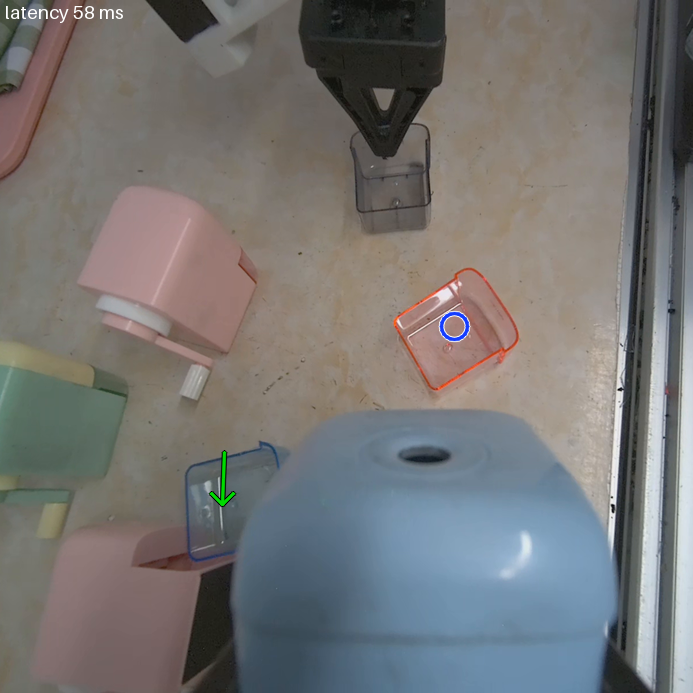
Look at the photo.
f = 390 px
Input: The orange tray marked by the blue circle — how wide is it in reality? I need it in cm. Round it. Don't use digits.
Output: seven centimetres
